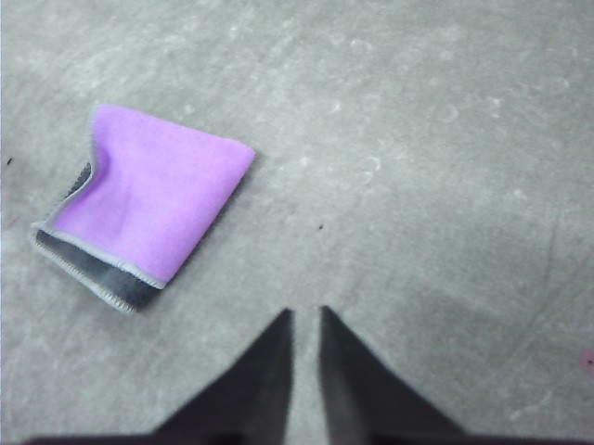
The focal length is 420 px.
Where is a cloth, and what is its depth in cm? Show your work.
Location: (155, 184)
Edges: (80, 281), (180, 126)
Size in the image = √((180 - 80)² + (281 - 126)²) = 184 px
Physical size ≈ 12.7 cm
Depth = focal length × physical size / size in the image = 420 × 12.7 / 184 = 29.0 cm
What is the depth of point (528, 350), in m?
0.21
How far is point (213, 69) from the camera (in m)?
0.38
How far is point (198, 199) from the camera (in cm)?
28.3
